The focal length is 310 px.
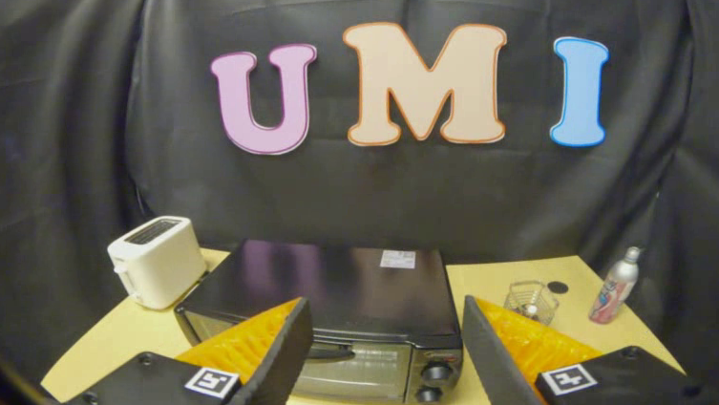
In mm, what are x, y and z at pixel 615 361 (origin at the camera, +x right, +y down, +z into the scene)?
(73, 57, 57)

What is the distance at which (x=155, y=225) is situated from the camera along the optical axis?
0.642 meters

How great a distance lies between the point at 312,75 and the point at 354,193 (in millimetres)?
332

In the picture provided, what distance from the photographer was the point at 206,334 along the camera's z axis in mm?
321

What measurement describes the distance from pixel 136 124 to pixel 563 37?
1246 millimetres

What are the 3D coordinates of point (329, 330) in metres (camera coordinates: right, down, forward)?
(-0.034, 0.153, 0.300)

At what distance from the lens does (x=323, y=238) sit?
81.6 centimetres

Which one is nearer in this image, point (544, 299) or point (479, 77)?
point (544, 299)

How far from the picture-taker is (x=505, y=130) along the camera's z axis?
628 millimetres

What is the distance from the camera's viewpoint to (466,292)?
2.008 ft

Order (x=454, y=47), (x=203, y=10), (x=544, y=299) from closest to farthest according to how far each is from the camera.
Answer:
1. (x=544, y=299)
2. (x=454, y=47)
3. (x=203, y=10)

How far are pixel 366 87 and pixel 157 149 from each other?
26.67 inches

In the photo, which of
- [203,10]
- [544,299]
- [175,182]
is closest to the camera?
[544,299]

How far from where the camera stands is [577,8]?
467 mm

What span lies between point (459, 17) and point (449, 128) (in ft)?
0.970

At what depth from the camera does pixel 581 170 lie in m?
0.626

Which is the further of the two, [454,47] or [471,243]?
[471,243]

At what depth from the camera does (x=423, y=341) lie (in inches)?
10.91

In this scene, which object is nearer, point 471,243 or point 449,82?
point 449,82

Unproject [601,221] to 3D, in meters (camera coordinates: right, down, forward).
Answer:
(0.653, 0.071, 0.668)

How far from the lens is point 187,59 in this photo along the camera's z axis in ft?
2.296

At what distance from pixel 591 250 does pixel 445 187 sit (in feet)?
1.644

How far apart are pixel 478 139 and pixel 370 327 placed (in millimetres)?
524
